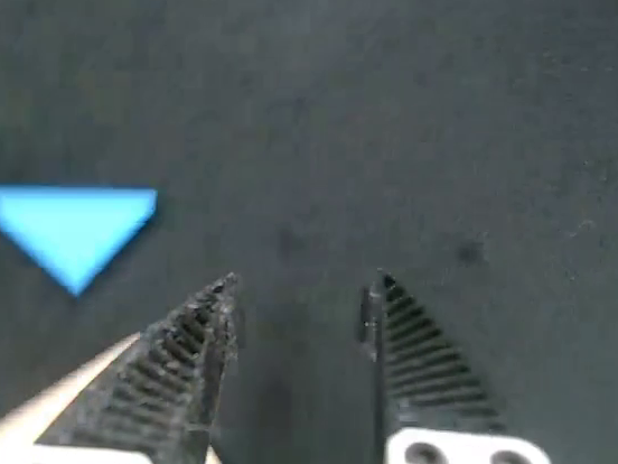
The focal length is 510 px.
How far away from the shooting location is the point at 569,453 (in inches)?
9.06

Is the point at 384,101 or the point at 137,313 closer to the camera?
the point at 137,313

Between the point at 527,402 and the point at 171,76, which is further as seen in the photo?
the point at 527,402

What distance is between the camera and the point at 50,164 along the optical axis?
0.17 m

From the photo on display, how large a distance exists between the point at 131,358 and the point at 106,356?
8.0 cm

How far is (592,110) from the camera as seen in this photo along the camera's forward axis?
0.24 meters

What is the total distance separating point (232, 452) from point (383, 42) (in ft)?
0.55

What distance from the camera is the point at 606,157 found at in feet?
0.80

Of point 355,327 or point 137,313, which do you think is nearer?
point 137,313

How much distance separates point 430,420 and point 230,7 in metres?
0.16

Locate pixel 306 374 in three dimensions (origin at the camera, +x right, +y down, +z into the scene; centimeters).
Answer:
(-0.1, 5.4, 19.3)

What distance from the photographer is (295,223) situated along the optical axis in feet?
0.63

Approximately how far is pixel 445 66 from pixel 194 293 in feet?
0.45

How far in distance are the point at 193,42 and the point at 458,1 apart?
0.377ft

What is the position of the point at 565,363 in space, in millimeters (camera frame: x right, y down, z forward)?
(113, 58, 231)

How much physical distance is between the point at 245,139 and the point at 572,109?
153mm

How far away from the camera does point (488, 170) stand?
221 millimetres

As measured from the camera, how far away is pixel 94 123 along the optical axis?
17.0 centimetres

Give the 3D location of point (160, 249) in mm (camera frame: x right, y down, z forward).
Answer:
(-52, 6, 176)

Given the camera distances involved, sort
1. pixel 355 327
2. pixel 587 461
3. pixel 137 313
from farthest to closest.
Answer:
pixel 587 461 → pixel 355 327 → pixel 137 313

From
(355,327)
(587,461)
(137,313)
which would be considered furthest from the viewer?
(587,461)

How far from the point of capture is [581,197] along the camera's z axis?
0.24 m

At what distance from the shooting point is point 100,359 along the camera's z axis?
16.8 cm
